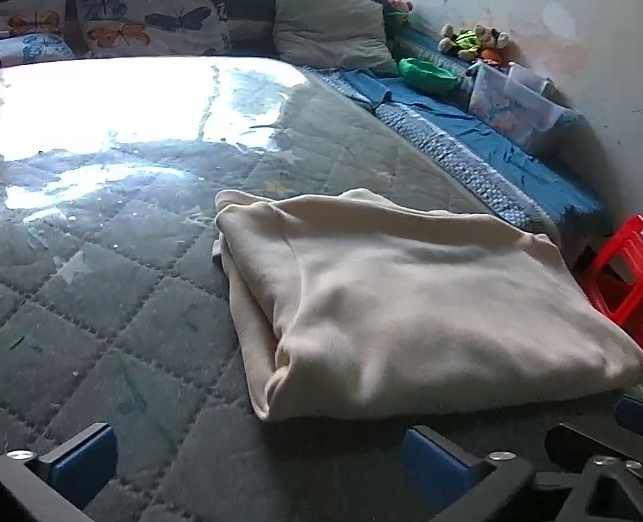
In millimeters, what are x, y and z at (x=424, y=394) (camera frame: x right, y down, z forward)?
(47, 58, 202)

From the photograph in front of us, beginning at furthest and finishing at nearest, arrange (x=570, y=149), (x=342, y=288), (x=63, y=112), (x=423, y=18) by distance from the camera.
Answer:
(x=423, y=18) → (x=570, y=149) → (x=63, y=112) → (x=342, y=288)

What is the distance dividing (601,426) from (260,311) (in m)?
0.23

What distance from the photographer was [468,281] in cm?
28.9

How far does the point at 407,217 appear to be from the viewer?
1.040 feet

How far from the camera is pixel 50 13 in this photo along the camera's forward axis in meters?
1.36

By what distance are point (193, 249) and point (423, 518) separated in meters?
0.19

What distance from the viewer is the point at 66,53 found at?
4.424 feet

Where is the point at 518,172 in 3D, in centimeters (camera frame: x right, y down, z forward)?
(70.7, -32.8, 158.4)

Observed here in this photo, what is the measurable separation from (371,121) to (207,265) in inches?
13.77

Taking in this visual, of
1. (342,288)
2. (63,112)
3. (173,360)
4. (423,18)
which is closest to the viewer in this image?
(173,360)

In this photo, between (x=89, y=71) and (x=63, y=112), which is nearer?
(x=63, y=112)

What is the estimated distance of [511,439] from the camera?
0.743ft

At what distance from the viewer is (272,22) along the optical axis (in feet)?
6.52

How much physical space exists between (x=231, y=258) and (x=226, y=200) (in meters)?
0.06

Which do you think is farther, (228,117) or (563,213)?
(563,213)

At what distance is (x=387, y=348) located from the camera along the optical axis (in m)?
0.21

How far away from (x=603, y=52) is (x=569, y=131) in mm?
414

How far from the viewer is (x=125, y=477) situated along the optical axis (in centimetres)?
15.4

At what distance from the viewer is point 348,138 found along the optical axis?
18.89 inches

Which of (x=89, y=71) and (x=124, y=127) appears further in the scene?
(x=89, y=71)

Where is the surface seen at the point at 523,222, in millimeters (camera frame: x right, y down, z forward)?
(613, -128, 1346)

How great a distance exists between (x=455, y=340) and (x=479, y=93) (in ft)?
6.51
